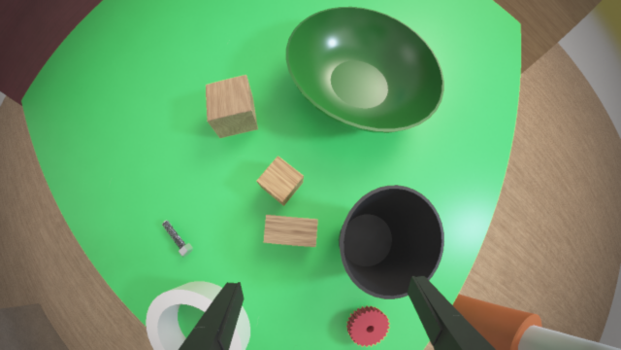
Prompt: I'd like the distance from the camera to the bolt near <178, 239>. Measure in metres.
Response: 0.231 m.

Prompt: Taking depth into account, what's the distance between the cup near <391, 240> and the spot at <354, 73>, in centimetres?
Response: 21.9 cm.

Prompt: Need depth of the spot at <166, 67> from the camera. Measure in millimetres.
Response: 297 mm.

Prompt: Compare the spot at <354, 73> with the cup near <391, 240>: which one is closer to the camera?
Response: The cup near <391, 240>.

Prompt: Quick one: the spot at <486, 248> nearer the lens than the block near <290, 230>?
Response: No.

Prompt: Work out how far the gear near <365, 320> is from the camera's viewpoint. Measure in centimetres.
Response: 21.6 cm.

